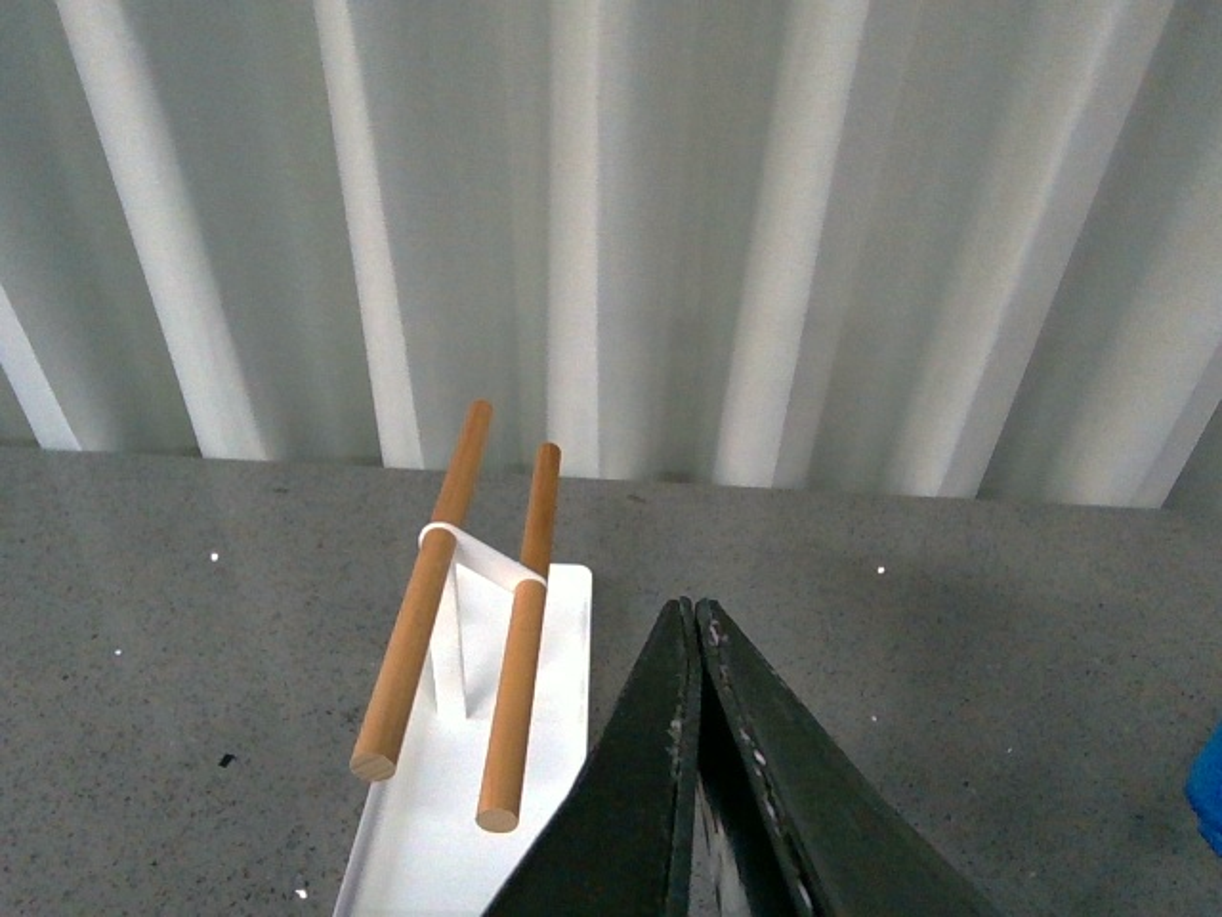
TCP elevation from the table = 27.5 centimetres
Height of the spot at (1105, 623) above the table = 0.0 centimetres
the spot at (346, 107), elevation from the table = 28.2 centimetres
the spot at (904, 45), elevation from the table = 33.2 centimetres
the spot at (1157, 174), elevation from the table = 26.5 centimetres
